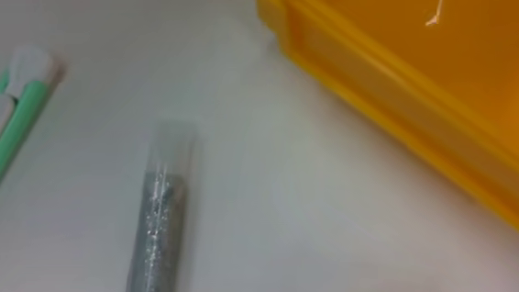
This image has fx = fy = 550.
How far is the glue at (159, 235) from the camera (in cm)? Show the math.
Real size ≈ 1.7 cm
Edge pixels: (136, 232), (182, 239)
Apparent size = √((182 − 136)² + (239 − 232)²) = 47 px
Depth = focal length × real size / apparent size = 550 × 1.7 / 47 = 19.9 cm
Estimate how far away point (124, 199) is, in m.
0.205
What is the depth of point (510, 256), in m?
0.201
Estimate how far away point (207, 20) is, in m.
0.223
